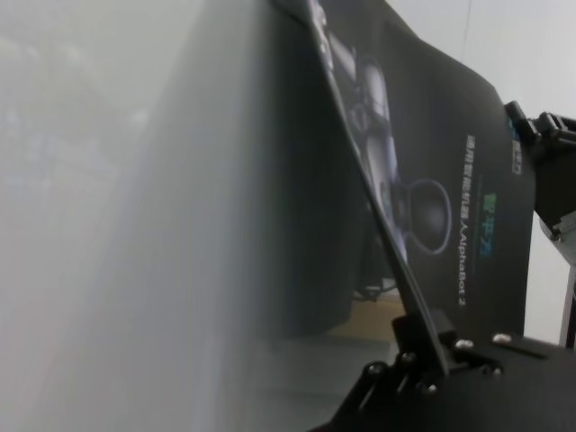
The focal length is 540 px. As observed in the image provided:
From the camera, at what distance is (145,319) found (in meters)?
0.26

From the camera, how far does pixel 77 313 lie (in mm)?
235

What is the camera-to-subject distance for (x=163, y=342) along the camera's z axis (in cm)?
25.8

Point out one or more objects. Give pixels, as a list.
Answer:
- poster (450, 180)

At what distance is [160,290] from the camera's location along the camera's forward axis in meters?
0.25

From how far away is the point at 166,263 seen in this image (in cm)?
25.3
